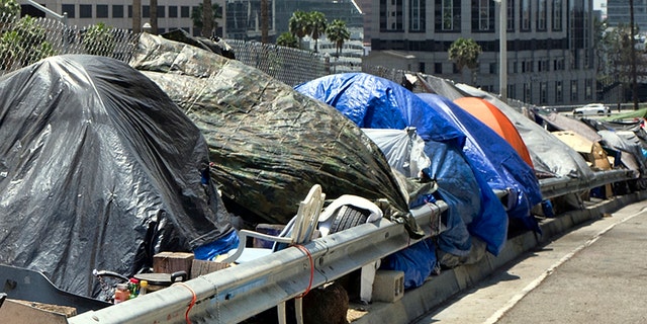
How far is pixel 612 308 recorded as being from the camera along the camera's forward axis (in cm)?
953

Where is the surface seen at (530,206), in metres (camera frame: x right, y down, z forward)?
(2.35, 0.50, 13.30)

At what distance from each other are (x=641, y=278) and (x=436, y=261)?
2.11 meters

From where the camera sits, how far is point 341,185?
9.18 metres

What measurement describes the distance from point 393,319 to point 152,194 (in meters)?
2.47

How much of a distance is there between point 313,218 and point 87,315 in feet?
8.58

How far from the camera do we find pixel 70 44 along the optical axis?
9.69 m

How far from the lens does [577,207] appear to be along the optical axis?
17.2 metres

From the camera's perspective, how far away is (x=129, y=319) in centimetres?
529

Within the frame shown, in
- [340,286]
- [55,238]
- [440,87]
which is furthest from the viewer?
[440,87]

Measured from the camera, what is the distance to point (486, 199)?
11398 mm

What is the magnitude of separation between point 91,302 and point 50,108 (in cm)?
188

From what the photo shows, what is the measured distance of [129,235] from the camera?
273 inches

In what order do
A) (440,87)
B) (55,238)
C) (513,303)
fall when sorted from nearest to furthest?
(55,238)
(513,303)
(440,87)

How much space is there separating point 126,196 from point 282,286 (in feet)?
3.56

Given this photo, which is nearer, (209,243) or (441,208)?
(209,243)

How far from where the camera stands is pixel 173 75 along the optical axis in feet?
32.1

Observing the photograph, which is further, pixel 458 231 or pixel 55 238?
pixel 458 231

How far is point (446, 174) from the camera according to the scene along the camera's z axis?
1098 centimetres

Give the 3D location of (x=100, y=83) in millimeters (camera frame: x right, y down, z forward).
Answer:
(-1461, -513, 7668)

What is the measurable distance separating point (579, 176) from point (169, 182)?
33.1 ft

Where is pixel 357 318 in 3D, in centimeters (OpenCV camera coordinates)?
(24, 111, 830)
